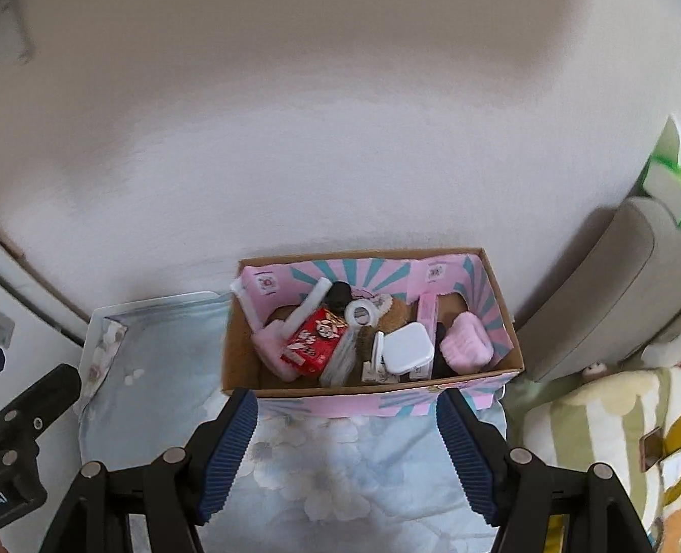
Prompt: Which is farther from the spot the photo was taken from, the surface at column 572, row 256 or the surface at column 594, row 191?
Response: The surface at column 572, row 256

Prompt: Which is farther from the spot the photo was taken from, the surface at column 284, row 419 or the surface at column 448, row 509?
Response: The surface at column 284, row 419

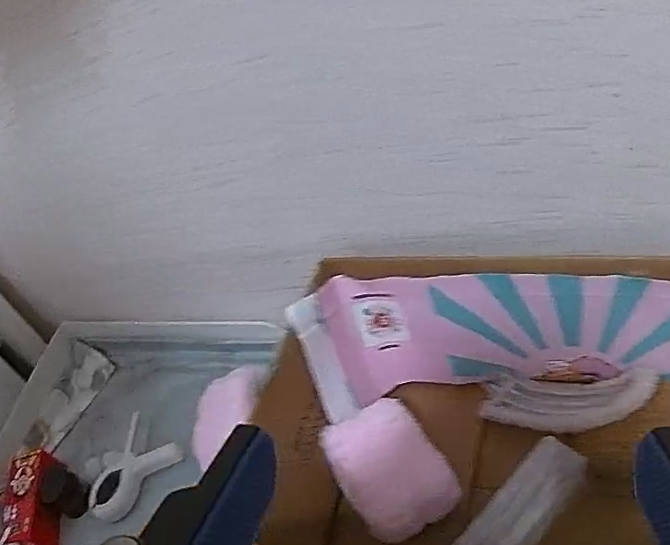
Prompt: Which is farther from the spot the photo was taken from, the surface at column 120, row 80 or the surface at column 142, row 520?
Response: The surface at column 142, row 520

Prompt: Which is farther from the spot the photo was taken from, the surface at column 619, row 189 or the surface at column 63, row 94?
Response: The surface at column 63, row 94

